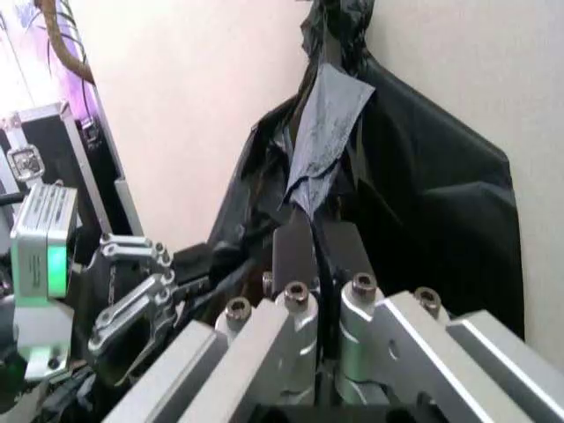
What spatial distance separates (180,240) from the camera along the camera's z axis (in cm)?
65.5

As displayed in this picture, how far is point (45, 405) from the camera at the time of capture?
68.0cm

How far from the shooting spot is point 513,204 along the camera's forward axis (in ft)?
0.90

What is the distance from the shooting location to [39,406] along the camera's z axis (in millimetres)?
693

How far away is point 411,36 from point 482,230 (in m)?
0.17

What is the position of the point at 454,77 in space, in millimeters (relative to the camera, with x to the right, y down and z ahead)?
(177, -102, 285)

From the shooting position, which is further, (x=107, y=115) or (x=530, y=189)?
(x=107, y=115)

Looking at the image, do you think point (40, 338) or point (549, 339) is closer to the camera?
point (40, 338)

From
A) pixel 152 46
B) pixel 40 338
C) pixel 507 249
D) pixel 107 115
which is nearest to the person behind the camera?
pixel 40 338

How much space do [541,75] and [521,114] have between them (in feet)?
0.09

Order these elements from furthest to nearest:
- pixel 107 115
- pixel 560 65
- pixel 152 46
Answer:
1. pixel 107 115
2. pixel 152 46
3. pixel 560 65

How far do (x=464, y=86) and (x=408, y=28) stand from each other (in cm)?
7.2

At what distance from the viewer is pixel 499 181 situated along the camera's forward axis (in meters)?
0.28

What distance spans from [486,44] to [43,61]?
1.72 m

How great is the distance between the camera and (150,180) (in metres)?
0.65

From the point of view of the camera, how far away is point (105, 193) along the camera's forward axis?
1122mm

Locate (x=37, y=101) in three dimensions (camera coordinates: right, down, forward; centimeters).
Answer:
(-125.6, -43.6, 148.1)

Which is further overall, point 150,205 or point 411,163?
point 150,205

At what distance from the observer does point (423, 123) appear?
0.951ft

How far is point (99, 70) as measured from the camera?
24.98 inches

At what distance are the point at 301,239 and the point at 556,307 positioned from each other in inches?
13.25

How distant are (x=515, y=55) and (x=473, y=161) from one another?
76 millimetres

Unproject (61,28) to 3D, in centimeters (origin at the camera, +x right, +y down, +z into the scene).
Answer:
(-73.7, -47.0, 96.4)
